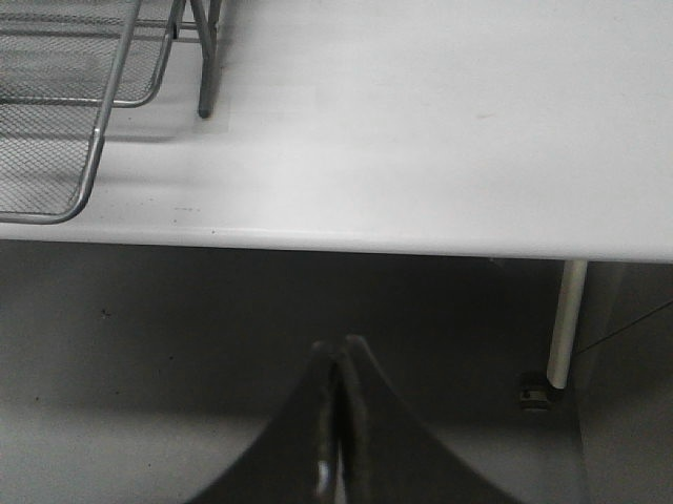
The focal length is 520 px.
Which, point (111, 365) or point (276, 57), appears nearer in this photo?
point (276, 57)

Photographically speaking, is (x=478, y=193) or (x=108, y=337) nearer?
(x=478, y=193)

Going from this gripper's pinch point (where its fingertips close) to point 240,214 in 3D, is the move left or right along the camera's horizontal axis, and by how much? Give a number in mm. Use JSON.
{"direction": "left", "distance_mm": 77}

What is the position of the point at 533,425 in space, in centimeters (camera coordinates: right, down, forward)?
(39.8, 37.0, 103.6)

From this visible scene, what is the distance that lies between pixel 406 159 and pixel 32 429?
1020mm

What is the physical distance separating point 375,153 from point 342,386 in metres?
0.361

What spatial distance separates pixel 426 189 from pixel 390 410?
13.86 inches

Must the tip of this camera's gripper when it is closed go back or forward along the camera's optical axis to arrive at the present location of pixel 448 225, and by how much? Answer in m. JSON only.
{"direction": "forward", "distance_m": 0.291}

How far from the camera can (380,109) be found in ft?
1.492

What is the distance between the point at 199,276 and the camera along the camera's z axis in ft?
3.889

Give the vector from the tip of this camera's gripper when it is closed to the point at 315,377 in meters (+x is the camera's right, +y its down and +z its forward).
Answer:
(-0.006, -0.007, -0.024)

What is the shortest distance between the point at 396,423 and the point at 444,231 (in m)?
0.338

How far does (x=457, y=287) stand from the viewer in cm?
116.2

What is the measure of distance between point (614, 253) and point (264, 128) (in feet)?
0.979

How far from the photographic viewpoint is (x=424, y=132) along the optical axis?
444 millimetres

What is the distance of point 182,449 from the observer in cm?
103.8

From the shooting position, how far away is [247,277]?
1.182 metres

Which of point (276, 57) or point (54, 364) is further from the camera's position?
point (54, 364)

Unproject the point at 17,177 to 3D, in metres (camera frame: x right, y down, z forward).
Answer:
(-0.258, -0.051, 0.427)

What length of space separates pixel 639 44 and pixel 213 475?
0.980m

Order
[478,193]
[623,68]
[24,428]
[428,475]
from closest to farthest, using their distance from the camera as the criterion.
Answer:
[428,475], [478,193], [623,68], [24,428]

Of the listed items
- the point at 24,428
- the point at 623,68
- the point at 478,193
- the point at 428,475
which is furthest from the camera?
the point at 24,428

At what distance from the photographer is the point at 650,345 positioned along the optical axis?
27.34 inches

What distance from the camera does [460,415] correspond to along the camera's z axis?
3.456ft

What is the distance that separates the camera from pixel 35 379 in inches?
43.28

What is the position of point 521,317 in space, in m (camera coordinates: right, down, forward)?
(0.408, 0.169, 1.129)

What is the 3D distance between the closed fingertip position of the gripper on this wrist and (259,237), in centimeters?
29.8
